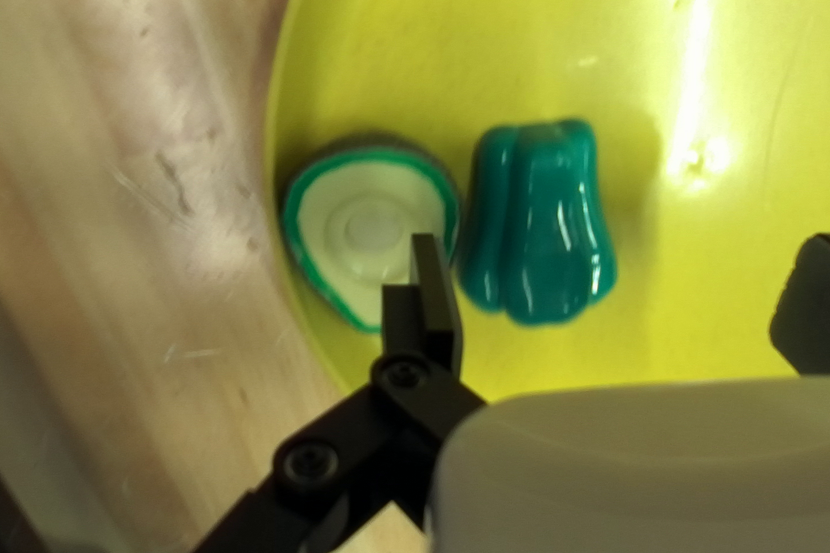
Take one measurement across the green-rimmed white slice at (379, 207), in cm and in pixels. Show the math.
Actual size ≈ 4.9 cm
Edges: (310, 283), (427, 156)
Size in pixels = sqrt((427 - 310)^2 + (283 - 156)^2) = 173 px
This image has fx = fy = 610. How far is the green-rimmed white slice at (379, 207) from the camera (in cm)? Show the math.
Distance from the camera = focal length * actual size / size in pixels = 610 * 4.9 / 173 = 17.3 cm
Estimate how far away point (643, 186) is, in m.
0.185
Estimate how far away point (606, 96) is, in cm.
17.3
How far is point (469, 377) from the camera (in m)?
0.219
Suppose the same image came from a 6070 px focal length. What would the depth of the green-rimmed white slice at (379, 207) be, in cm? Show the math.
Distance from the camera = focal length * actual size / size in pixels = 6070 * 4.9 / 173 = 171.9 cm
